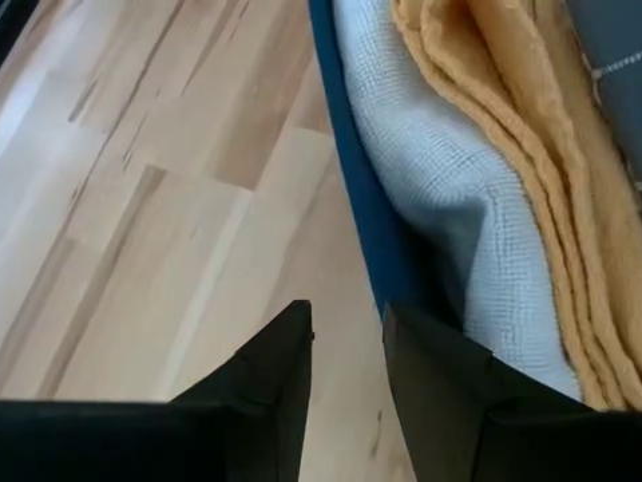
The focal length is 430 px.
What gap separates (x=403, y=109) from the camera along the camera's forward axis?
16.0 centimetres

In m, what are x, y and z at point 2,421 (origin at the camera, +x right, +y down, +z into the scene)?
(-0.026, 0.015, 0.034)

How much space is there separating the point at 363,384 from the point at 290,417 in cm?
18.5

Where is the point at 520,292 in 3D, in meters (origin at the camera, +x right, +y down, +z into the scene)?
(0.068, 0.018, 0.151)

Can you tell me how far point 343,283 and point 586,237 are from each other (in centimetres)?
13.6

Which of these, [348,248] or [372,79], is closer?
[372,79]

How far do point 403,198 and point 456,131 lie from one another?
30 mm

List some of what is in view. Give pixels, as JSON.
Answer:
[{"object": "white cloth", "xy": [452, 228]}]

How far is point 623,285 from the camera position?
0.17 m

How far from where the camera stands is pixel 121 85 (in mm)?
344

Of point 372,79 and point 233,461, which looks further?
point 372,79

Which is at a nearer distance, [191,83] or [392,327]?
[392,327]

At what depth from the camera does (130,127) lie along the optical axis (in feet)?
1.08

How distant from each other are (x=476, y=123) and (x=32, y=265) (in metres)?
0.31

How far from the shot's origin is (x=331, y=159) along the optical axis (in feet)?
0.96

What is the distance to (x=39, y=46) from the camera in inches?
14.70

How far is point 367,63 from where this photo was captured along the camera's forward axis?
0.16 m

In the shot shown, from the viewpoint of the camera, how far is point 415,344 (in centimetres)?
8.0
